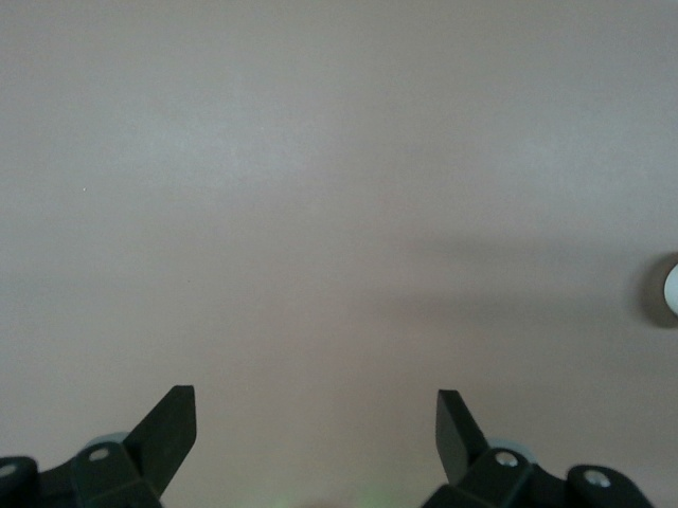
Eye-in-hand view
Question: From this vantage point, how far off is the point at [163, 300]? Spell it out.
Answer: sixty-four centimetres

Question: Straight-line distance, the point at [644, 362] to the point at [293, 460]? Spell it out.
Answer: fifty-eight centimetres

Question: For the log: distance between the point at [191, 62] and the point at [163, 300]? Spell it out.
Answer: thirty-six centimetres

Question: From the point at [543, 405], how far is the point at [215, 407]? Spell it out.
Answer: fifty-three centimetres

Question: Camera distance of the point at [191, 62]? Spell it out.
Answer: fifty-nine centimetres

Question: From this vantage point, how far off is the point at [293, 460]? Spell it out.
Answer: sixty-eight centimetres

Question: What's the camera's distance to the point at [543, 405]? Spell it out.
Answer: sixty-five centimetres

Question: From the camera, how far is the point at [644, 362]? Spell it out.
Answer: sixty-four centimetres

